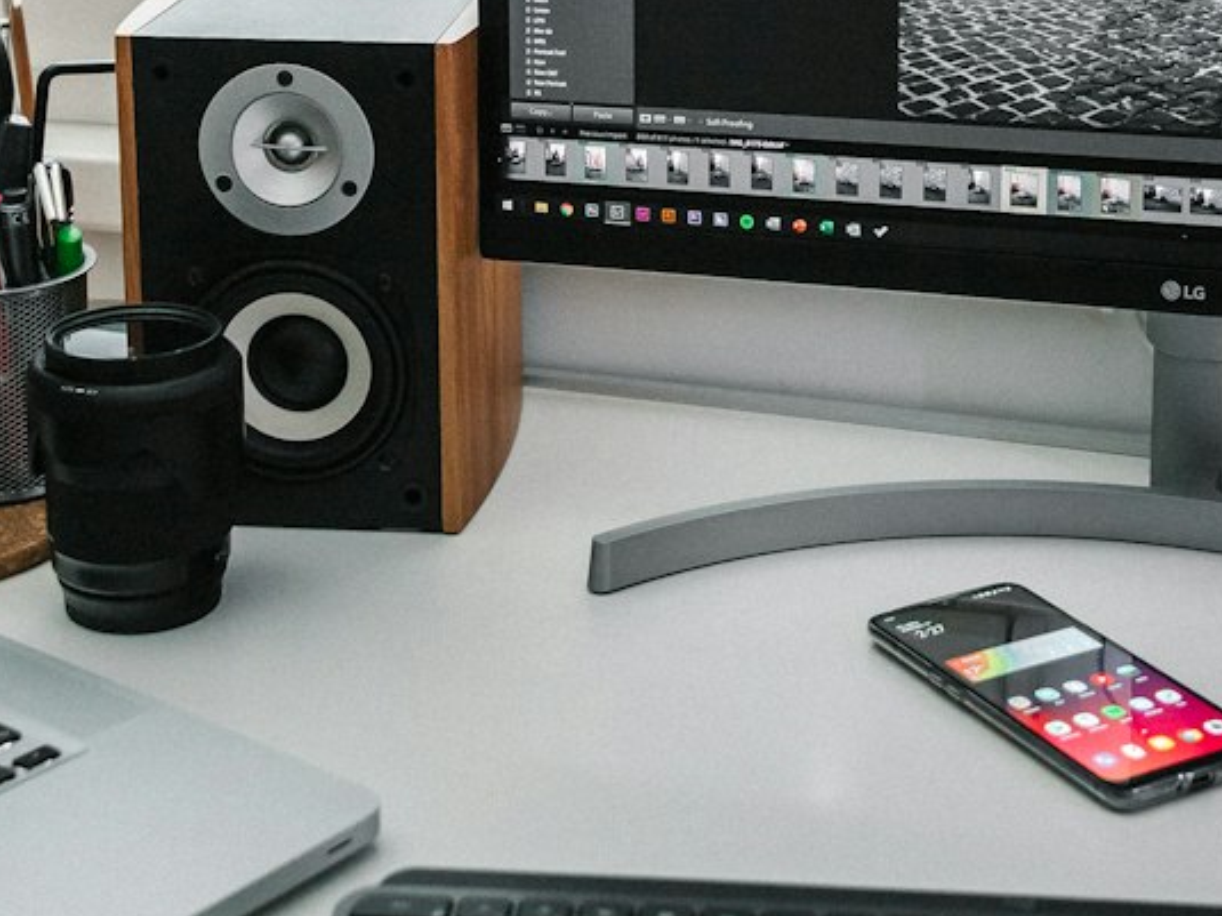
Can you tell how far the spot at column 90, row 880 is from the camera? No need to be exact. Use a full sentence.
Seen from the camera, the spot at column 90, row 880 lies at a depth of 91 centimetres.
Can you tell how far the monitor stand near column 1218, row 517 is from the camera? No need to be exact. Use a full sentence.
Seen from the camera, the monitor stand near column 1218, row 517 lies at a depth of 118 centimetres.
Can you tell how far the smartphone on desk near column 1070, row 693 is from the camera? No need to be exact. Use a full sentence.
Seen from the camera, the smartphone on desk near column 1070, row 693 lies at a depth of 105 centimetres.
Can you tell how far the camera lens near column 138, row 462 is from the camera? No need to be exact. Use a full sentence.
Seen from the camera, the camera lens near column 138, row 462 lies at a depth of 109 centimetres.
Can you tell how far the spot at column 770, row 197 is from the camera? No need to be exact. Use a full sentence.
Seen from the camera, the spot at column 770, row 197 lies at a depth of 115 centimetres.
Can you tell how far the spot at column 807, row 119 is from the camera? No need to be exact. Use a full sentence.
Seen from the camera, the spot at column 807, row 119 lies at a depth of 114 centimetres.
